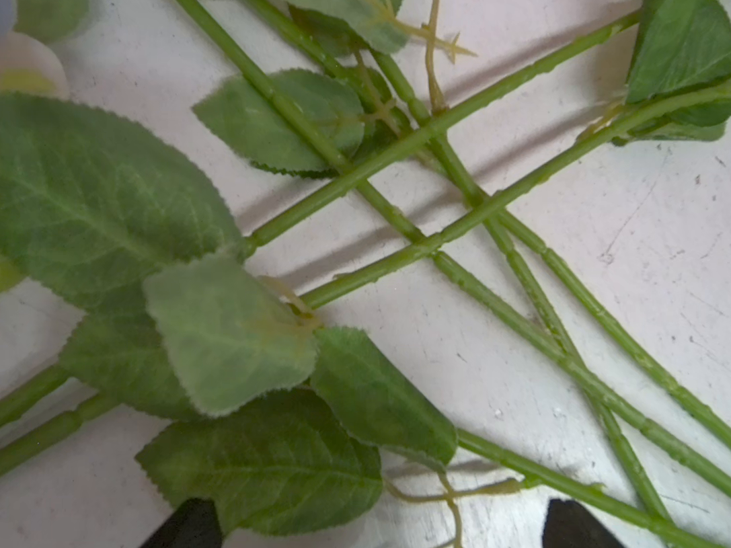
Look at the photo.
Input: How far away does point <382, 512> sit from the point where this was shot? Give it in centimeters. A rough figure will do. Tell me briefly.
Output: From the viewpoint of this photo, point <382, 512> is 13 centimetres away.
Input: How far away does point <570, 66> sit from the point where this was shot? Give it in centimeters. A rough figure will do. Tell me briefly.
Output: From the viewpoint of this photo, point <570, 66> is 17 centimetres away.
Input: How far away does point <52, 172> sit from the point where this was shot? Give it in centimeters. A rough figure will do. Tell me briefly.
Output: From the viewpoint of this photo, point <52, 172> is 9 centimetres away.
Input: How far away does point <567, 327> sit from the point where this was shot? Give it in centimeters. A rough figure will do. Tell me briefly.
Output: From the viewpoint of this photo, point <567, 327> is 15 centimetres away.
Input: How far away does point <265, 94> sit from the point where this was shot? Give it in centimeters. A rough figure will do. Tell me briefly.
Output: From the viewpoint of this photo, point <265, 94> is 14 centimetres away.
